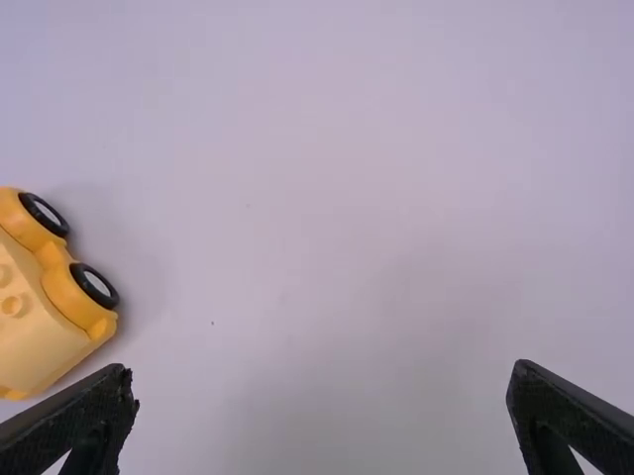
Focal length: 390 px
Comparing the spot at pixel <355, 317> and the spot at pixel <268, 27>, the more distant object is the spot at pixel <268, 27>.
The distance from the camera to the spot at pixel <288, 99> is 23 centimeters.
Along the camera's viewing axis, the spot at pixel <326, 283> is 19 centimeters out.
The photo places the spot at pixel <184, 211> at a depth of 21 centimeters.
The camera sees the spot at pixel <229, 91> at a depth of 23 centimeters.
